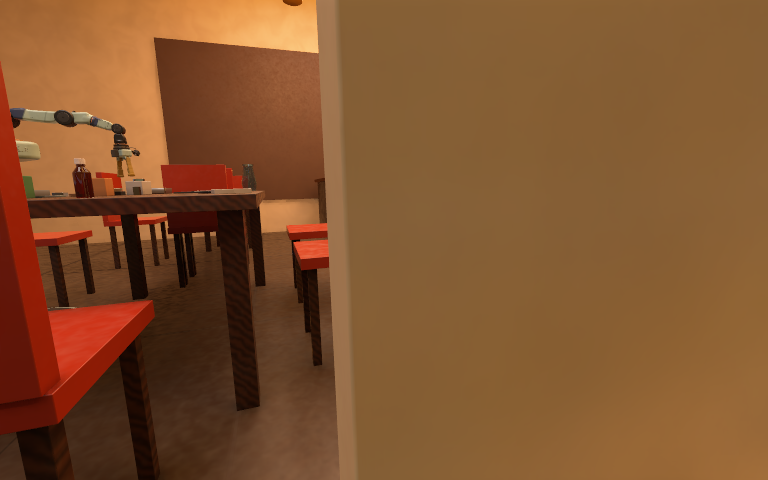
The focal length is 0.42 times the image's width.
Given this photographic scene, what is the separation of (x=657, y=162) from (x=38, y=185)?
7405 millimetres

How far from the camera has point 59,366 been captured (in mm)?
586

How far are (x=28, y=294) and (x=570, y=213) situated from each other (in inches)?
27.15

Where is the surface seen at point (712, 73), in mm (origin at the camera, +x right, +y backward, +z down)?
(197, -203, -100)

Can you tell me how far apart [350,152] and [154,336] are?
225.2 cm

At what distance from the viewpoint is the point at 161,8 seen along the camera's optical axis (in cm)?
533.3

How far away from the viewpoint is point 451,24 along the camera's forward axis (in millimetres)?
147

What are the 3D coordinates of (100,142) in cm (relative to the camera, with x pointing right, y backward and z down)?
(-446.6, -533.1, -153.6)

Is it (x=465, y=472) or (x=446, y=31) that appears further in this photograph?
(x=465, y=472)

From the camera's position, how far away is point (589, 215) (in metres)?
0.188

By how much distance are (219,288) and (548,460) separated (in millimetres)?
2990

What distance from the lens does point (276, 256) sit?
13.328 feet

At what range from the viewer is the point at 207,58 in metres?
5.588

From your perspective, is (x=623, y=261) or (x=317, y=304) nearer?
(x=623, y=261)

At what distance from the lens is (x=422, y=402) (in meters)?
0.171

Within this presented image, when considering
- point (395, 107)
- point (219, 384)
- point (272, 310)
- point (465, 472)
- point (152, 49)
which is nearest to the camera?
point (395, 107)

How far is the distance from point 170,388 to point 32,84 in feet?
20.658

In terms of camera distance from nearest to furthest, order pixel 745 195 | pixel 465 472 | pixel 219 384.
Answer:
pixel 465 472 < pixel 745 195 < pixel 219 384

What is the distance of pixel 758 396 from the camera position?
27.2 cm

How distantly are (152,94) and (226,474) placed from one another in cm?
632.3

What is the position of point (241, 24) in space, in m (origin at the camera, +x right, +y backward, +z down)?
(-2.402, -5.705, -3.633)

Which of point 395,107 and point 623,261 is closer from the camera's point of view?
point 395,107

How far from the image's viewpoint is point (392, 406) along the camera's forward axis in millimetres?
165
